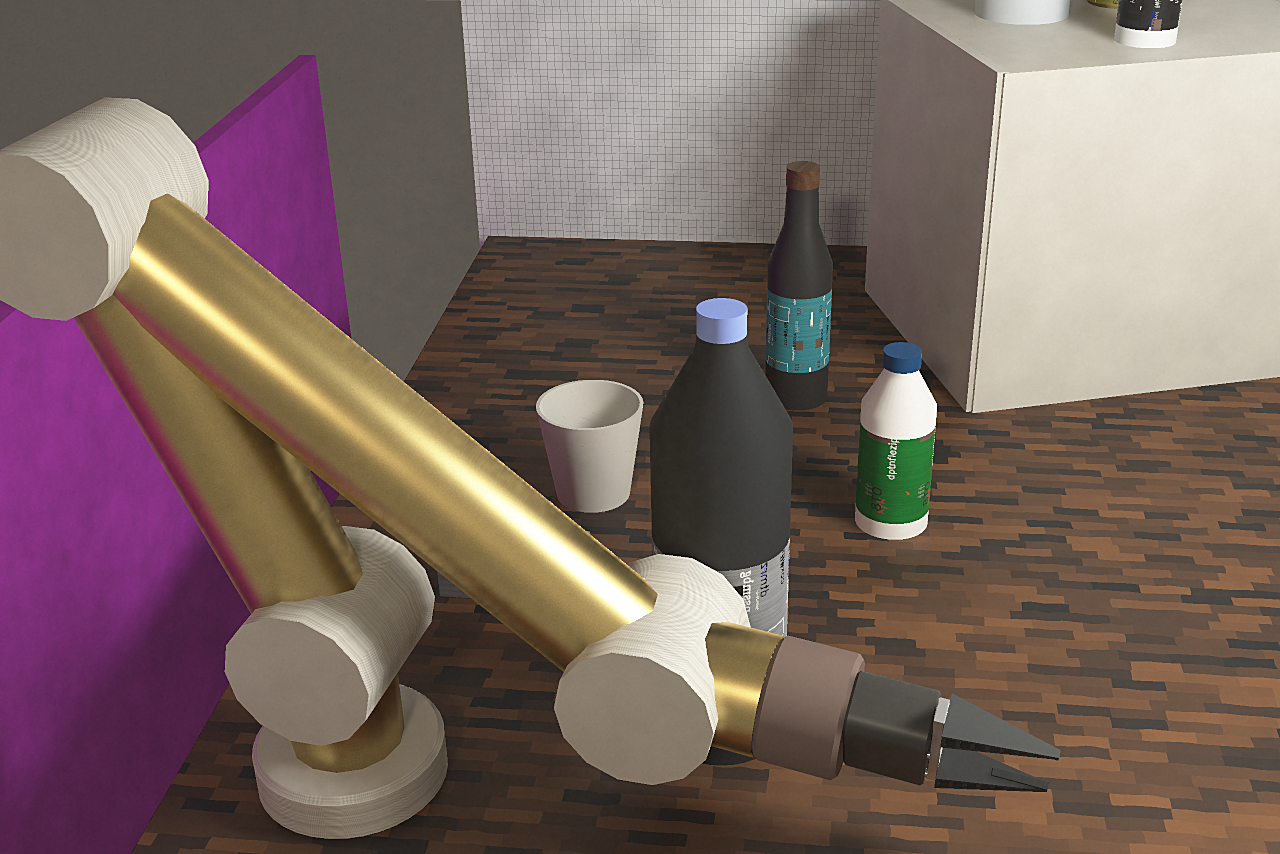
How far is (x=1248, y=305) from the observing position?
1421 millimetres

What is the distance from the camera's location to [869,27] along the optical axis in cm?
166.3

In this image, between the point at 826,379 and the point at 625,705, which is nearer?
the point at 625,705

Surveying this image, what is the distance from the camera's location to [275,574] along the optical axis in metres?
0.88

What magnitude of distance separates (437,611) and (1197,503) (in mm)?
640

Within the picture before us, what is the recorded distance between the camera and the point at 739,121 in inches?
68.21

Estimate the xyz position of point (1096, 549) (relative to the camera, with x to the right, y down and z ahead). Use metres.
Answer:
(0.367, 0.098, 1.211)

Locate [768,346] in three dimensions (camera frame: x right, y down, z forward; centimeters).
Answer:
(12.1, -7.6, 141.8)

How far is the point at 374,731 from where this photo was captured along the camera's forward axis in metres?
0.94

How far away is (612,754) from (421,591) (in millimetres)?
170

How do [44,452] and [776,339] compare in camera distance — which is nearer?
[44,452]

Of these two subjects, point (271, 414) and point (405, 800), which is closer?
point (271, 414)

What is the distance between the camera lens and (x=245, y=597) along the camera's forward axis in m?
0.90

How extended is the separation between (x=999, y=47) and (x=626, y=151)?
54.7 centimetres

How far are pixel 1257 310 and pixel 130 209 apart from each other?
3.474ft

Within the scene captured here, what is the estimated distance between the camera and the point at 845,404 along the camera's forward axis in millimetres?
1438

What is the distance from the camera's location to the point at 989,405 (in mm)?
1416
